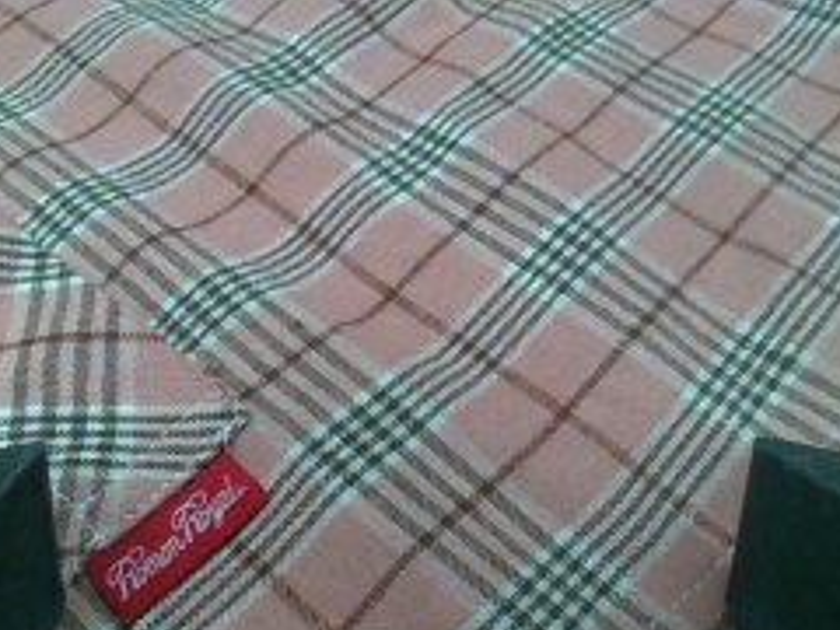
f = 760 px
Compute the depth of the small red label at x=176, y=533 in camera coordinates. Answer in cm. 9.8 centimeters
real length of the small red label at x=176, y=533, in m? 0.024 meters
